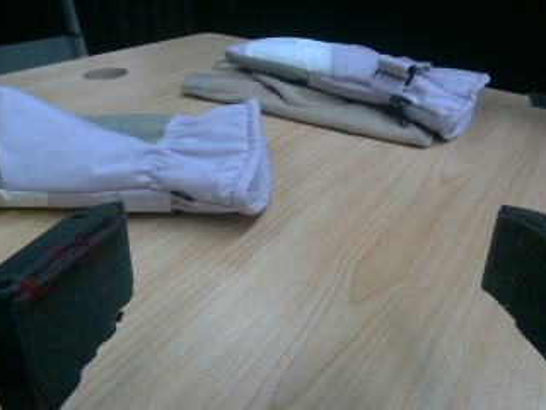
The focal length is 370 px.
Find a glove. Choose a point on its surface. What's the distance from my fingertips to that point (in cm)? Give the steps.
Where the fingertips would meet: pixel (304, 229), depth ≈ 11.4 cm
Glove: pixel (432, 93), depth ≈ 29.3 cm
Ahead = object depth - fingertip depth = 29.3 - 11.4 = 17.9 cm
Right of the fingertips ≈ 11.7 cm
Down from the fingertips ≈ -9.7 cm
Distance = √(ahead² + right² + down²) = √(17.9² + 11.7² + (-9.7)²) = 23.5 cm
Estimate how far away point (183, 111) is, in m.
0.341
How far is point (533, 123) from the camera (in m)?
0.335
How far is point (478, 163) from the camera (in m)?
0.272
